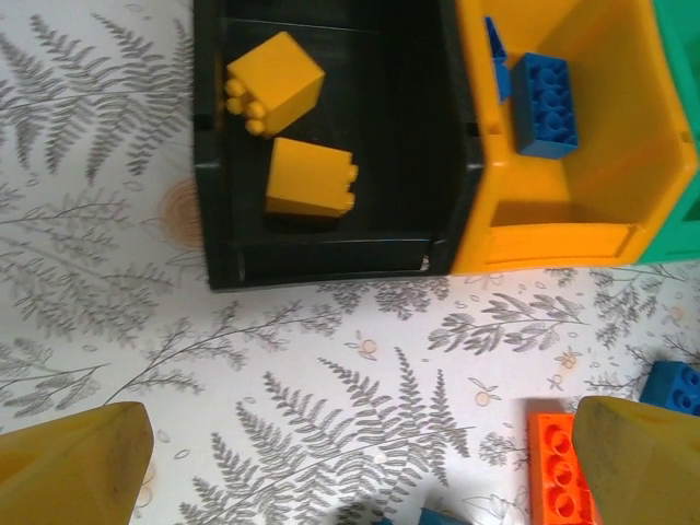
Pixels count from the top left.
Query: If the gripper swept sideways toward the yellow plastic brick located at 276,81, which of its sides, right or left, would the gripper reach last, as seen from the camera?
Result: left
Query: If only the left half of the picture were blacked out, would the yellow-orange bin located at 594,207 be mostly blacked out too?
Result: no
